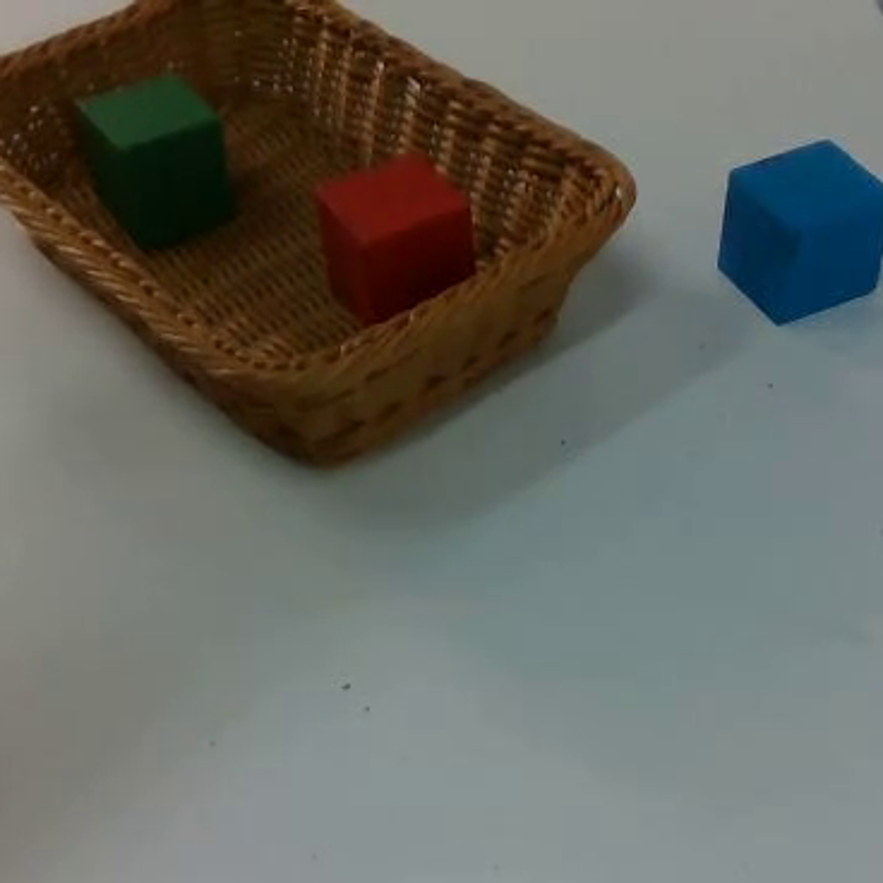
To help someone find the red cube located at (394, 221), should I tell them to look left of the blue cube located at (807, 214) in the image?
yes
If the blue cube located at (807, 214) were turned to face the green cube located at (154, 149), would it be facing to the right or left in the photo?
left
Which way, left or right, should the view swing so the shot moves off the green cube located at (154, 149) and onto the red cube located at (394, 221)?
right
